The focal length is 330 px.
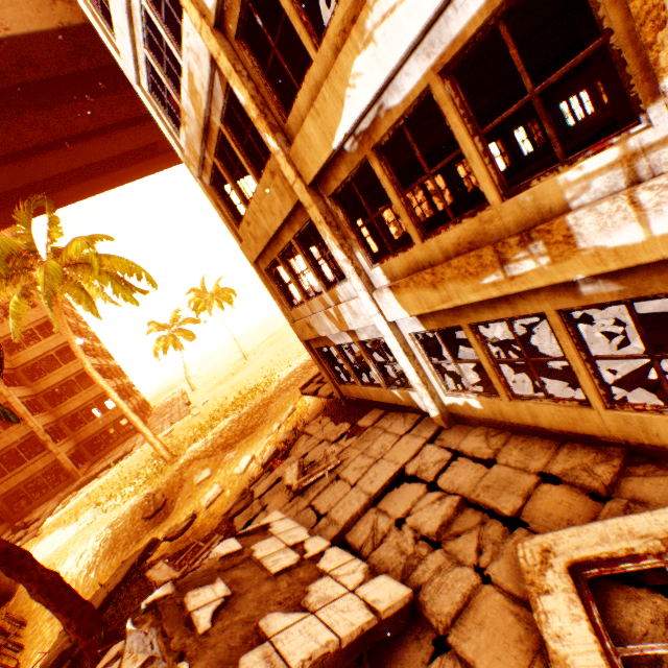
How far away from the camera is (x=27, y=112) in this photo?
14133mm

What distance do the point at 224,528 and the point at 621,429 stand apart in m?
9.82

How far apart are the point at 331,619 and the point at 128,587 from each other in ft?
27.0

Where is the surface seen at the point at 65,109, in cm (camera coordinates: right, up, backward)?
(-1193, 999, -1483)

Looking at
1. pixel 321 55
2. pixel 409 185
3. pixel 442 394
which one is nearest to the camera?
pixel 321 55

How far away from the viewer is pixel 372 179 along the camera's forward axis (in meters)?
10.9

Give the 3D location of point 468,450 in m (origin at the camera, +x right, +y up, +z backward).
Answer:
(2.46, -2.13, -6.12)

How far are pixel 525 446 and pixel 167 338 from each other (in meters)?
44.7

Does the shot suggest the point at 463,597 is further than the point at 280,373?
No

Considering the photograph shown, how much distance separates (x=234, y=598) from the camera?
14.5 ft

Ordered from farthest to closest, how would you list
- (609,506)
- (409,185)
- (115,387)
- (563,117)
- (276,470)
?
(115,387) > (563,117) > (409,185) > (276,470) > (609,506)

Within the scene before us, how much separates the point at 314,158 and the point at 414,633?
6.88 meters

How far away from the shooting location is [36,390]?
31.7 m

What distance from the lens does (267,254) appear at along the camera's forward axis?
9766 millimetres

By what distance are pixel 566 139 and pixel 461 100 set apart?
2113 cm

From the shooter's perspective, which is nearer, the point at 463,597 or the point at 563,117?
the point at 463,597

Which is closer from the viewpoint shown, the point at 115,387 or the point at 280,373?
the point at 280,373

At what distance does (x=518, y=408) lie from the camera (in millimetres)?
5512

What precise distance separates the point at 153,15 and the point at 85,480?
93.9ft

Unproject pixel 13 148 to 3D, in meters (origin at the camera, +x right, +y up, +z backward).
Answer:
(-14.54, 8.39, -15.13)

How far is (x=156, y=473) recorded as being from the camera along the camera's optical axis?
17.6 metres

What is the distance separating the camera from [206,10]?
566 centimetres

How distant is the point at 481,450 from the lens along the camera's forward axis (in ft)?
19.4
